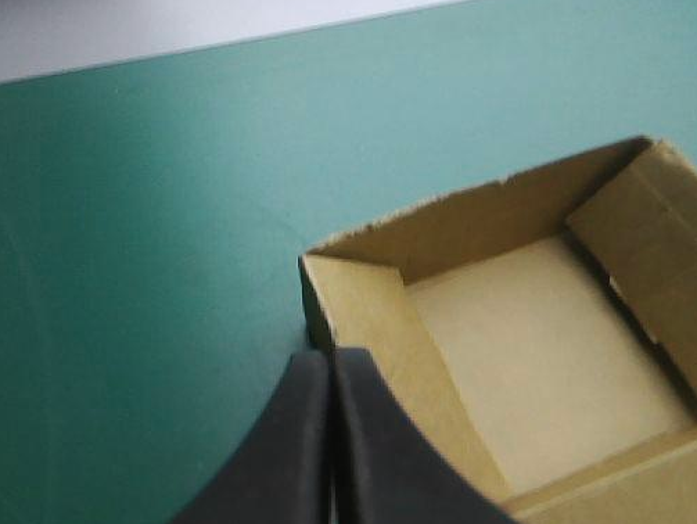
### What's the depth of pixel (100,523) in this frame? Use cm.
approximately 45.9 centimetres

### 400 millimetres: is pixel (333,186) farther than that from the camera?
yes

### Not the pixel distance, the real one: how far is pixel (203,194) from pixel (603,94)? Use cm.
approximately 38.8 centimetres

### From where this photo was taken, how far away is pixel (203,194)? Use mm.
approximately 596 millimetres

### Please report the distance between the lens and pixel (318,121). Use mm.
approximately 640 millimetres

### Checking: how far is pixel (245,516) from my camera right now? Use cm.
approximately 7.1 centimetres

